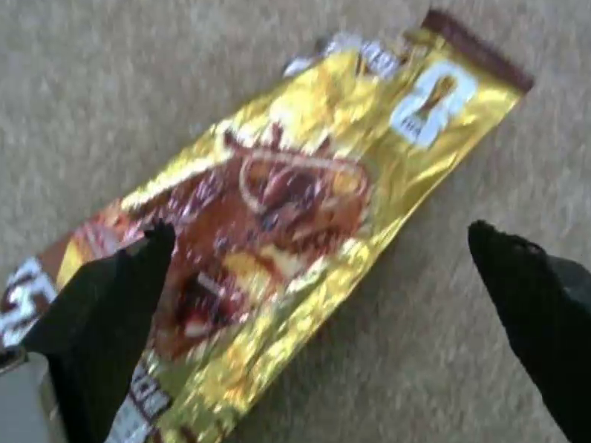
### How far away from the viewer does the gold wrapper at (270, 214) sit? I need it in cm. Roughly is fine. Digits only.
13

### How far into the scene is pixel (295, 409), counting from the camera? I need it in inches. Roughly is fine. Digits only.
5

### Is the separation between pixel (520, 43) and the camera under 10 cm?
No

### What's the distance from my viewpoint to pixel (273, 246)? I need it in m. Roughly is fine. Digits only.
0.12

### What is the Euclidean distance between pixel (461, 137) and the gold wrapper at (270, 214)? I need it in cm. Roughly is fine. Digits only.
7

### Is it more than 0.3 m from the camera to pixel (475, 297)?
No

